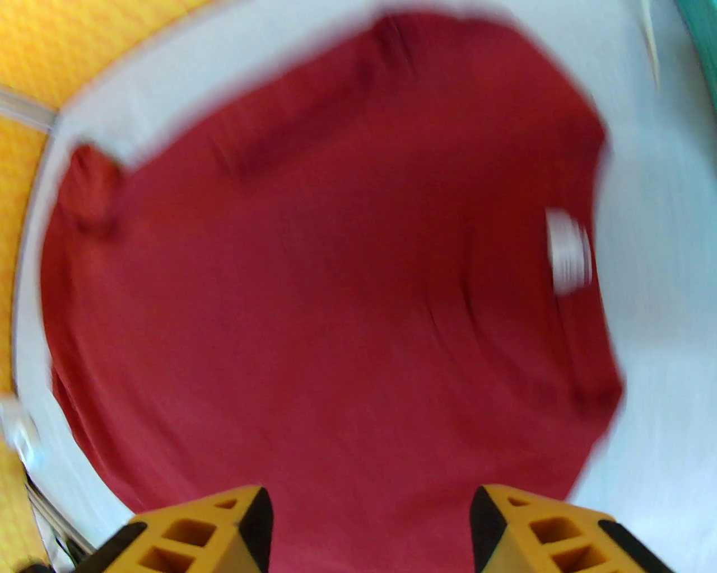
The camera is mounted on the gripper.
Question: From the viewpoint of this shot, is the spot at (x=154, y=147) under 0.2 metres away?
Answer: no

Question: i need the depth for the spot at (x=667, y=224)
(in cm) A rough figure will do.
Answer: Roughly 16 centimetres.

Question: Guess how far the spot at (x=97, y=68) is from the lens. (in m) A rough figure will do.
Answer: 0.38 metres, roughly.

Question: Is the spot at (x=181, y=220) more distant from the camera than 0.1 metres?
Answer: yes

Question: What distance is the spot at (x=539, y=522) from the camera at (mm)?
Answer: 66 millimetres from the camera.

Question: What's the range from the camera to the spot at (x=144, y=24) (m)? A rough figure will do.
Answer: Close to 0.32 metres.

